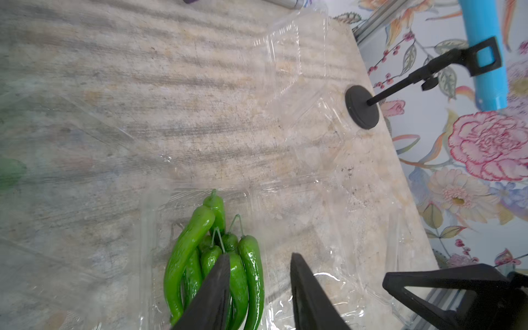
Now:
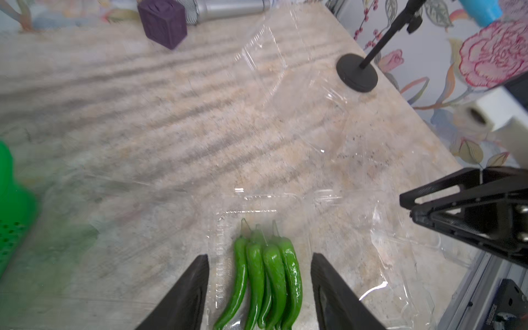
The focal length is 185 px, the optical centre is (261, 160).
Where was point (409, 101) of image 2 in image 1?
[397, 151]
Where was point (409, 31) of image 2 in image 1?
[423, 88]
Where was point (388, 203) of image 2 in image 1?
[356, 243]
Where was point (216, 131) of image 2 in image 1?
[208, 112]
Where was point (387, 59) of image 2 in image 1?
[389, 105]
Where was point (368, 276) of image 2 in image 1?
hidden
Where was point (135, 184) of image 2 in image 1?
[93, 139]
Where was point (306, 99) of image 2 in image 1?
[309, 114]
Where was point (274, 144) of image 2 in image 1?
[265, 148]
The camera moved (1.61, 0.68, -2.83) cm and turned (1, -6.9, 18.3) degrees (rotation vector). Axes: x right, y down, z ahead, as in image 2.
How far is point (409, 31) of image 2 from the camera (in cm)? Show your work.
Same point in image 1: (423, 88)
Lens distortion: small, but non-square pixels can throw off triangulation
Depth by eye ≈ 35.8 cm
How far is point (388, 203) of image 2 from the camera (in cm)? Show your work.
Same point in image 1: (356, 243)
Lens distortion: small, but non-square pixels can throw off triangulation
Depth by eye ≈ 35.2 cm
